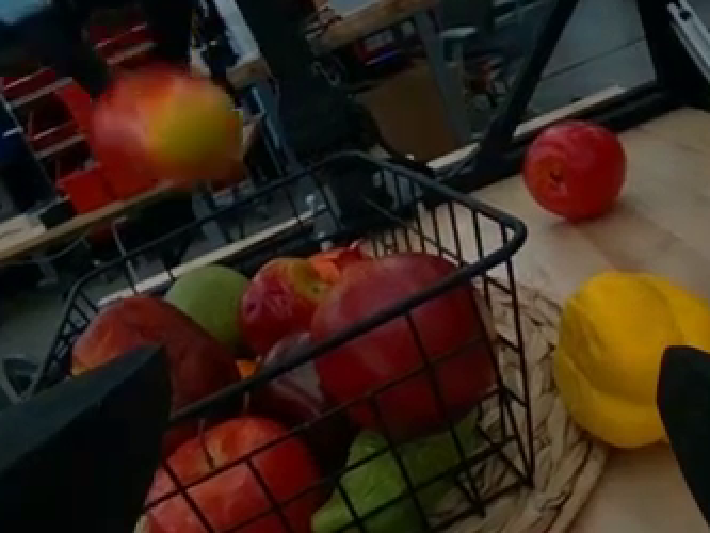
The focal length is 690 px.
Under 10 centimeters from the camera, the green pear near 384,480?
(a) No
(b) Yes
a
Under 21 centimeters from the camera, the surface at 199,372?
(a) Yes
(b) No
b
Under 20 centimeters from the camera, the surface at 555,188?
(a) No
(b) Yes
a
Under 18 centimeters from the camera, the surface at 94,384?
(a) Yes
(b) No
a
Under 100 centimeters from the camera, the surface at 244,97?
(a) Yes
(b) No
b
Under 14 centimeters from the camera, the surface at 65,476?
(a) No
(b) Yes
b
